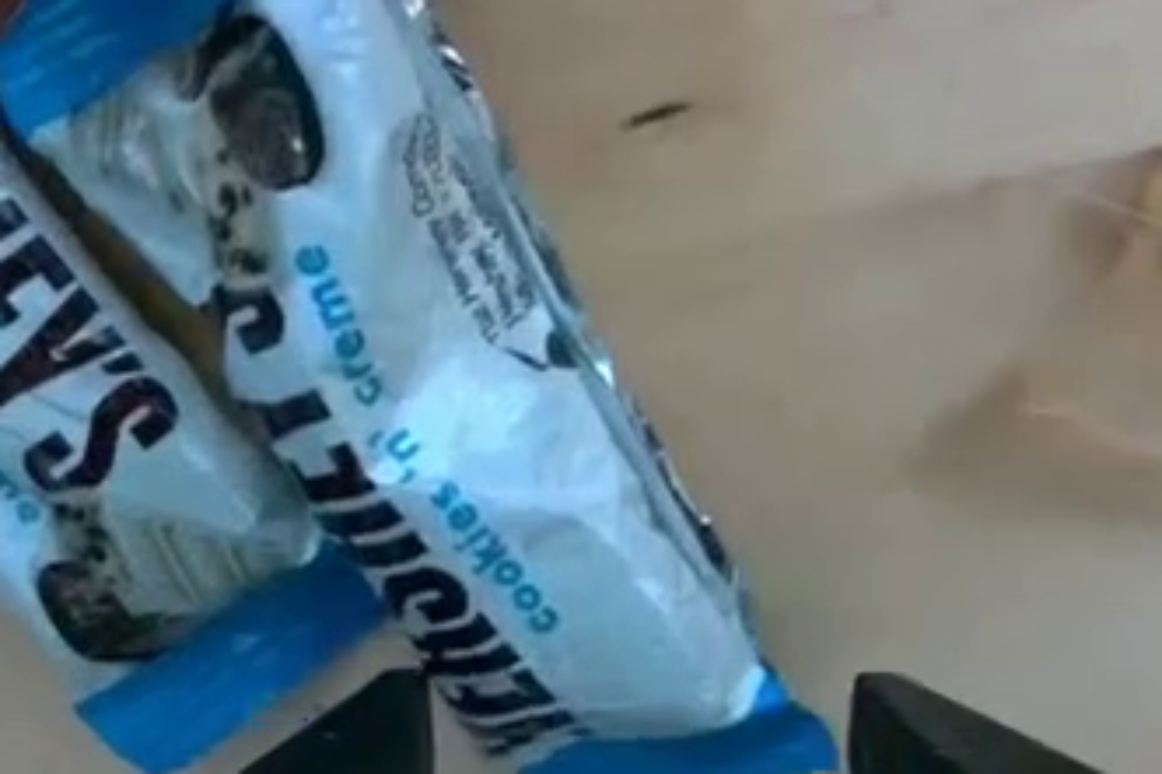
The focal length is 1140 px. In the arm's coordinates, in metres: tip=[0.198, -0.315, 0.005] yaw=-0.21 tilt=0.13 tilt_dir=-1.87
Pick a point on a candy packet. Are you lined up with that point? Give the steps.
Candy packet: at (232, 75)
Where the gripper would land: (647, 719)
Gap right in the image ≈ -0.030 m
Gap up in the image ≈ 0.059 m
Image right, in the arm's axes = (cos(yaw), sin(yaw)) = (cos(-0.21), sin(-0.21)) = (0.978, -0.208)
Image up, in the arm's axes = (-sin(yaw), cos(yaw)) = (0.208, 0.978)
Move = gap right × image right + gap up × image up = -0.030 × (0.978, -0.208) + 0.059 × (0.208, 0.978) = (-0.017, 0.064) m
Goal = tip + move = (0.198, -0.315) + (-0.017, 0.064) = (0.181, -0.251) m
Distance to move = √((-0.017)² + 0.064²) = 0.066 m
Lined up (within 0.02 m)? 0.066 ≥ 0.02, so no
